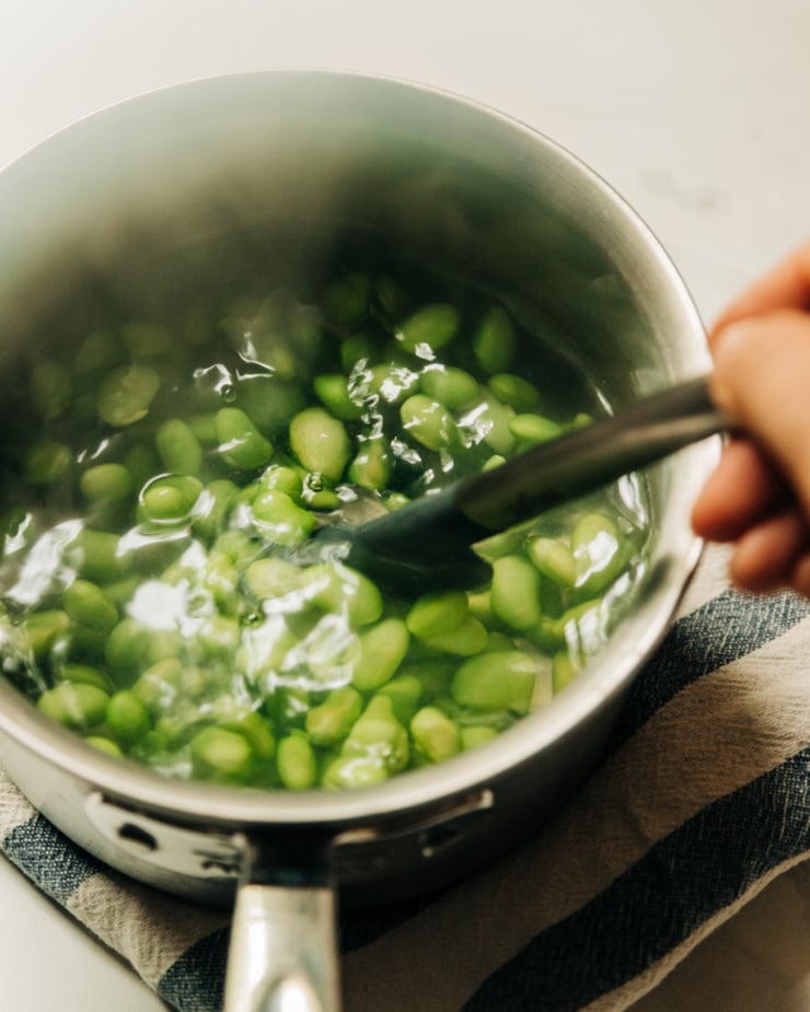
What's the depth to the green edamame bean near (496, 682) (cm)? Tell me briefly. I'd say 33.8 centimetres.
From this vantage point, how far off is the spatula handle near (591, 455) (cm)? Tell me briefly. Its depth is about 27.7 centimetres.
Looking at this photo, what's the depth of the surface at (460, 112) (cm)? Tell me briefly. Estimated at 34.5 centimetres.
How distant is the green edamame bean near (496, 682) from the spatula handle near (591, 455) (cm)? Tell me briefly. Just about 7.7 centimetres.
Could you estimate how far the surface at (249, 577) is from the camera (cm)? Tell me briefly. Around 35.8 centimetres.
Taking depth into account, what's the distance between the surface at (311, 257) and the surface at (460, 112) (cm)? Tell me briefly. That's roughly 8.3 centimetres.
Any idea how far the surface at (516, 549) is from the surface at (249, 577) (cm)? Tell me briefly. 6.1 centimetres or so.
